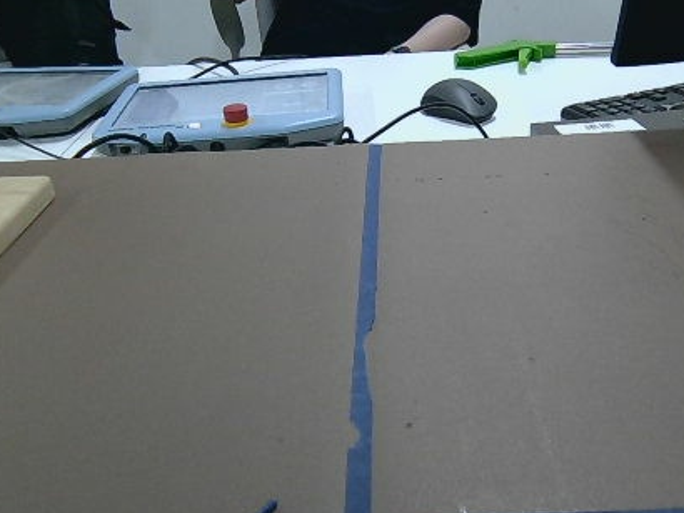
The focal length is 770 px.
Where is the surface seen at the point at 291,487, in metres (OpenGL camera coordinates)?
(-0.020, -0.091, -0.304)

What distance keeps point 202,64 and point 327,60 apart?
207 mm

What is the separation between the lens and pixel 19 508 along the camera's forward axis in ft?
1.007

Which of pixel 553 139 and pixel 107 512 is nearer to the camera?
pixel 107 512

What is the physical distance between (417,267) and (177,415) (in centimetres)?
16.8

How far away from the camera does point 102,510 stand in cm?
30.2

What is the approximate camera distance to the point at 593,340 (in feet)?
1.221

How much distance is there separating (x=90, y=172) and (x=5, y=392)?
276 mm

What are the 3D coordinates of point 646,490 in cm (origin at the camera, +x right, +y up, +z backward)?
(11.6, -9.0, -28.6)

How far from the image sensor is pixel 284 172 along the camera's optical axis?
58.9cm

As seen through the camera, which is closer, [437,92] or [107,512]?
[107,512]

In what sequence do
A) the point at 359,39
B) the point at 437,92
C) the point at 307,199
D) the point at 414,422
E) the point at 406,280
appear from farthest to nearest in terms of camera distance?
the point at 359,39 > the point at 437,92 > the point at 307,199 > the point at 406,280 > the point at 414,422

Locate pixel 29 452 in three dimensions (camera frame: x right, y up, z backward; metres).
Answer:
(-0.133, -0.084, -0.336)

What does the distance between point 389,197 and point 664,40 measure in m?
0.301

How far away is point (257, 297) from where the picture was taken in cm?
43.4

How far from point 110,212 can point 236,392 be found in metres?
0.237

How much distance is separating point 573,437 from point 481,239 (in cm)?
18.1

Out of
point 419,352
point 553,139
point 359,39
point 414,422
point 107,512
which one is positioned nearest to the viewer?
point 107,512

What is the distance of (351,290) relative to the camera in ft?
1.416

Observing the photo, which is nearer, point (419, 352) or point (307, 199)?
point (419, 352)

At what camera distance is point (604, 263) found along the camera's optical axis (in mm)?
436

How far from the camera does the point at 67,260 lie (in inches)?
19.25

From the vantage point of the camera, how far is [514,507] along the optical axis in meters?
0.285
